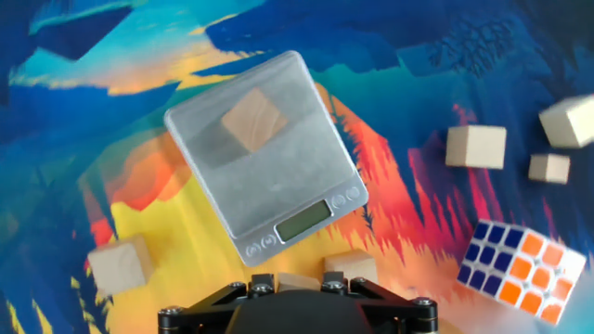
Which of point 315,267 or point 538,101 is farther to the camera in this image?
point 538,101

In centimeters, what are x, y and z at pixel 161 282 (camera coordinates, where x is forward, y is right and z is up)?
(30.5, -10.1, -7.9)

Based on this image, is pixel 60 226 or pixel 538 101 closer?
pixel 60 226

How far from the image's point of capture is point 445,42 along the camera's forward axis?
33.1 centimetres

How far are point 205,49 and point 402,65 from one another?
5.88 inches

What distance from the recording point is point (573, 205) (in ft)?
1.172

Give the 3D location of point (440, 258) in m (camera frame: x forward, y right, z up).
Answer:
(0.340, 0.113, -0.069)

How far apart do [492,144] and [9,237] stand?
0.348 metres

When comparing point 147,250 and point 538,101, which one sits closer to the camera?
point 147,250

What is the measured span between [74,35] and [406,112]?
245 mm

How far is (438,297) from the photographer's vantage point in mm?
341

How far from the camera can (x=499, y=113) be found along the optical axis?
0.342m

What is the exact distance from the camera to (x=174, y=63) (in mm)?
299

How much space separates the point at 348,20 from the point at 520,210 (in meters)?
0.209

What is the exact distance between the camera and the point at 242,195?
11.76 inches

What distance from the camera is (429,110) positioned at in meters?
0.332

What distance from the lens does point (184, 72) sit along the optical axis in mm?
300

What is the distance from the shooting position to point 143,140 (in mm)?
298

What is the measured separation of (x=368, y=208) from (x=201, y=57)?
0.553 ft

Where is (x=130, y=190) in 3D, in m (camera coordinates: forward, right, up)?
(0.299, -0.121, -0.013)

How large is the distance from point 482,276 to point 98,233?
0.280 m
